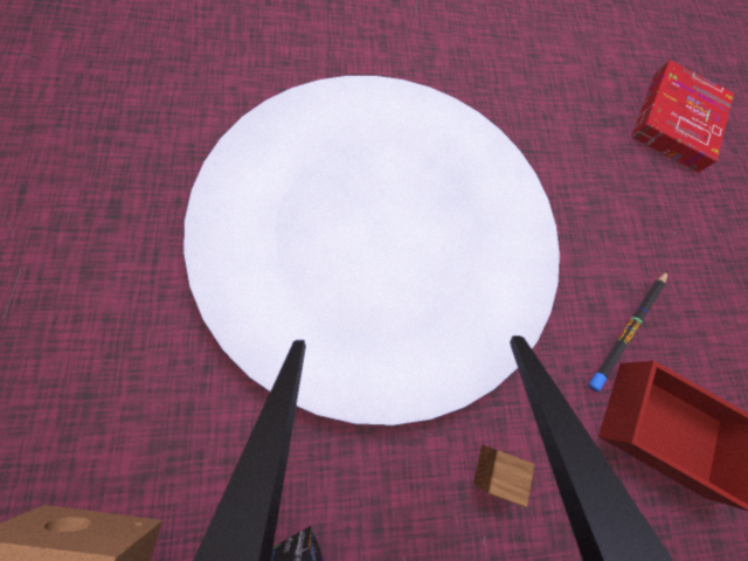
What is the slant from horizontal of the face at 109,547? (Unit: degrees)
90 deg
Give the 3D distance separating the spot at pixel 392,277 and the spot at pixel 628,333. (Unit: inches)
7in
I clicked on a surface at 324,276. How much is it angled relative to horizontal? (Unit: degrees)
0 deg
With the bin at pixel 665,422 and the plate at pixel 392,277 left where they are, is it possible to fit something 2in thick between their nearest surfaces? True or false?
true
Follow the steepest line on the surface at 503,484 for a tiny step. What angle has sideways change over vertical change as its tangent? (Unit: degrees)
90 deg
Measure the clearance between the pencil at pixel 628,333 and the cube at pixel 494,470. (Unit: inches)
3in
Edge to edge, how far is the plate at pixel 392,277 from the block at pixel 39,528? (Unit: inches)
3in
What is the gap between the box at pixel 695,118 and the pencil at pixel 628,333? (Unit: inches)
4in
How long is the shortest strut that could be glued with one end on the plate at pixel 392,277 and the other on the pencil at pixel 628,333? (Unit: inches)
2in
